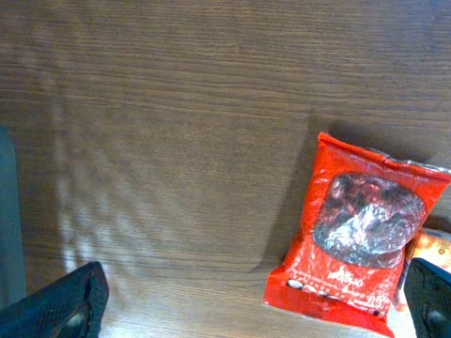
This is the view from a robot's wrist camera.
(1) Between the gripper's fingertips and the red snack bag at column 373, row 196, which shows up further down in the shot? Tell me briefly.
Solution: In the shot, the gripper's fingertips appear further down.
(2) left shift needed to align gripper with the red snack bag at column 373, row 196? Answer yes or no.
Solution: No
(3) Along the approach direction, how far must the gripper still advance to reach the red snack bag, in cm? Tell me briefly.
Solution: Something like 14.1 cm.
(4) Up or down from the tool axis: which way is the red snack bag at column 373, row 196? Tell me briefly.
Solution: You'd move down.
